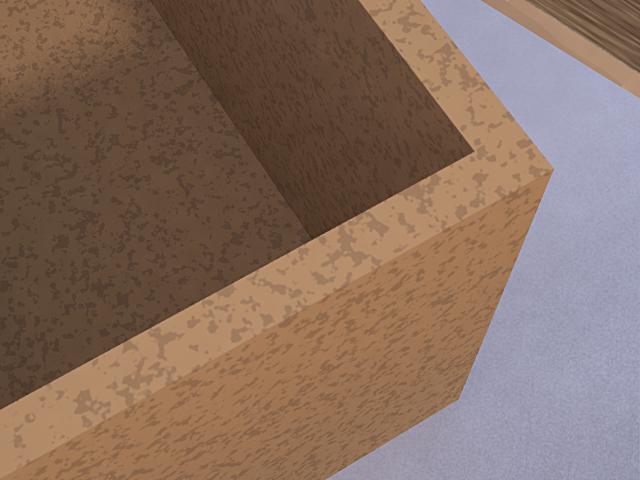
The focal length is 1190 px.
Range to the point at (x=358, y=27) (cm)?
21.5 cm
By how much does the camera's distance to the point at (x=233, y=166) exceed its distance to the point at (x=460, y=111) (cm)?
12.8 cm
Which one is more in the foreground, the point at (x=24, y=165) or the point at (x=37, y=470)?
The point at (x=37, y=470)
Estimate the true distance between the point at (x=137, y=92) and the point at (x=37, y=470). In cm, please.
17.8 cm
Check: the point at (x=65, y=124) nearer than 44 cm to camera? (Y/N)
Y
